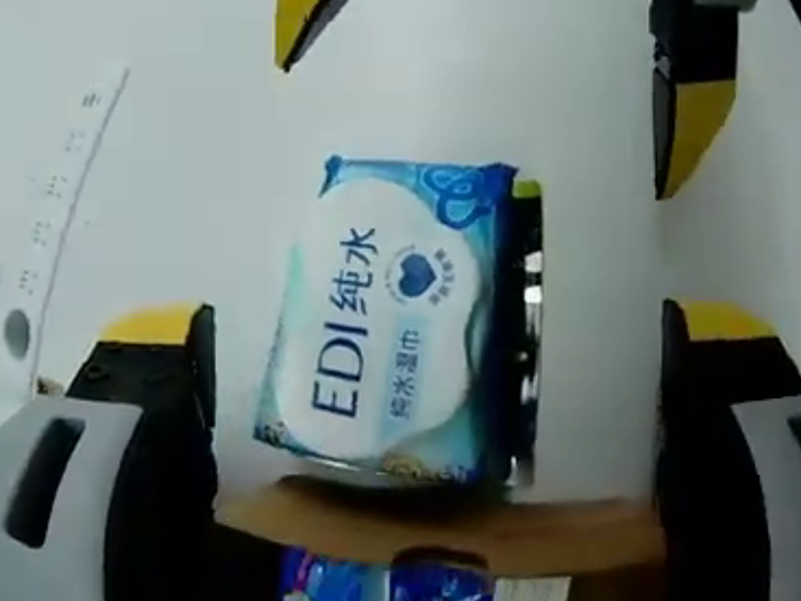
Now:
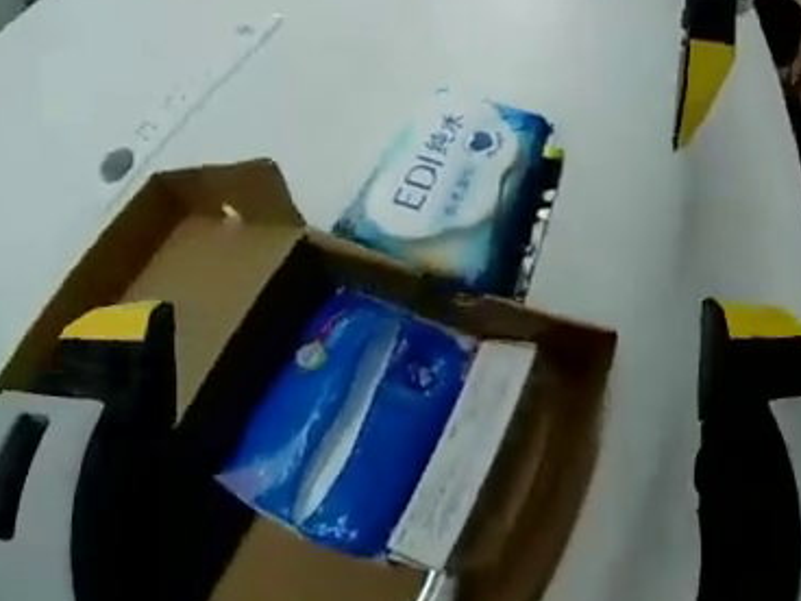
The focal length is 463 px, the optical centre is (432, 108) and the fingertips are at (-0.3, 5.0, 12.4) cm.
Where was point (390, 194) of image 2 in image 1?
[307, 392]
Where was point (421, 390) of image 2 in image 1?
out of view
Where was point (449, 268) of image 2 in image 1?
[425, 468]
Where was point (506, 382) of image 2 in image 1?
out of view
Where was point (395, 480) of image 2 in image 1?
out of view
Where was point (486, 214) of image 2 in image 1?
[457, 398]
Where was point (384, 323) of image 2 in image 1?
[368, 574]
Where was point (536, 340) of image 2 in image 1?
[567, 575]
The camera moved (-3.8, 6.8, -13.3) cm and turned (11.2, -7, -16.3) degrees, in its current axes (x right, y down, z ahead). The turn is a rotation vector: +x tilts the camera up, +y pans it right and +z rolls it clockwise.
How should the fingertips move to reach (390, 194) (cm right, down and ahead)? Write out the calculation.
In image 1: (307, 392)
Lens distortion: too large to triangulate
Depth ≈ 25.9 cm
Right of the camera = (x - centre x) · depth / focal length = (390 - 432) · 25.9 / 463 = -2.3 cm
Down from the camera = (y - centre y) · depth / focal length = (194 - 108) · 25.9 / 463 = 4.8 cm
Offset = (right, down, depth) - fingertips = (-2.3, 4.8, 25.9) - (-0.3, 5.0, 12.4) = (-2.0, -0.2, 13.5) cm
If I closed now, would that point be between the fingertips? no
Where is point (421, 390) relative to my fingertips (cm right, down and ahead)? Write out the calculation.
In image 1: out of view, so can't triangulate
Depth ≈ 18.1 cm
Right of the camera ≈ -0.5 cm
Down from the camera ≈ 12.8 cm
Offset = (right, down, depth) - fingertips = (-0.5, 12.8, 18.1) - (-0.3, 5.0, 12.4) = (-0.2, 7.8, 5.7) cm
If I closed now, would that point be between the fingertips? no
